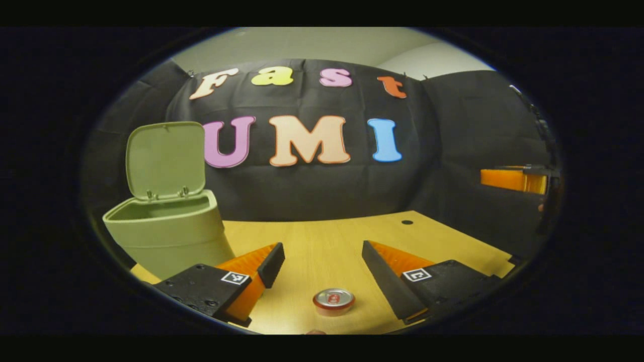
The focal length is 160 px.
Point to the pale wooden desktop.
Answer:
<322, 241>
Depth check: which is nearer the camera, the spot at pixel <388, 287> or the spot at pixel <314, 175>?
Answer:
the spot at pixel <388, 287>
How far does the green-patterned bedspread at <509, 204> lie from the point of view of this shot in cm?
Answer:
I can't answer that: there isn't a green-patterned bedspread in the photo.
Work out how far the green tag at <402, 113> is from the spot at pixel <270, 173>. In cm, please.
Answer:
This image doesn't seem to have a green tag in it.
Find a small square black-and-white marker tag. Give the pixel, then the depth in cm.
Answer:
<235, 278>, 6.5 centimetres
